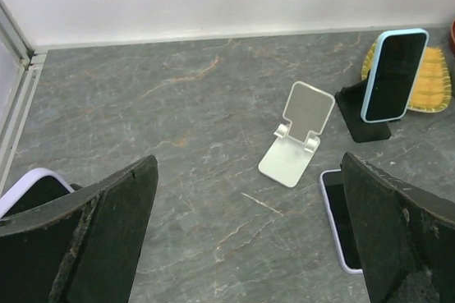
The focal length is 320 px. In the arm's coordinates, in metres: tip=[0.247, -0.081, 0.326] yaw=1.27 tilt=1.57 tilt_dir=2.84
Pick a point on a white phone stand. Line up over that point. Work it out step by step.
White phone stand: at (284, 162)
Going straight down, the gripper lands at: (237, 301)
Error right in the image ≈ 0.067 m
Error up in the image ≈ 0.195 m
Image right, in the arm's axes = (cos(yaw), sin(yaw)) = (cos(1.27), sin(1.27)) = (0.296, 0.955)
Image up, in the arm's axes = (-sin(yaw), cos(yaw)) = (-0.955, 0.296)
Move = error right × image right + error up × image up = 0.067 × (0.296, 0.955) + 0.195 × (-0.955, 0.296) = (-0.166, 0.122) m
Target = tip + move = (0.247, -0.081) + (-0.166, 0.122) = (0.081, 0.041) m
Length of the move = √((-0.166)² + 0.122²) = 0.206 m
Already lined up (within 0.02 m)? 0.206 ≥ 0.02, so no
